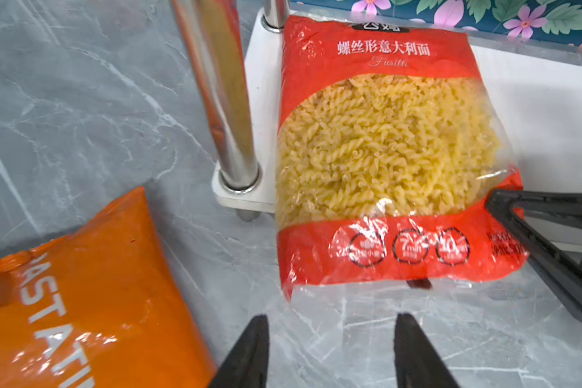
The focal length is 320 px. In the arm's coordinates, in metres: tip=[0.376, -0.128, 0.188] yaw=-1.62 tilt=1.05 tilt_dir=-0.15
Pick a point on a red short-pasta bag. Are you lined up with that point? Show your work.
Red short-pasta bag: pixel (394, 153)
Spot straight below the gripper: (292, 358)
Offset right in the image ≈ 0.053 m
Offset up in the image ≈ 0.103 m
Image right, in the arm's axes = (cos(yaw), sin(yaw)) = (cos(-1.62), sin(-1.62)) = (-0.049, -0.999)
Image up, in the arm's axes = (-sin(yaw), cos(yaw)) = (0.999, -0.049)
Move = offset right × image right + offset up × image up = 0.053 × (-0.049, -0.999) + 0.103 × (0.999, -0.049) = (0.100, -0.058) m
Target = tip + move = (0.376, -0.128) + (0.100, -0.058) = (0.476, -0.186) m
Distance to move = √(0.100² + (-0.058)²) = 0.116 m
Lined up (within 0.02 m)? 0.116 ≥ 0.02, so no
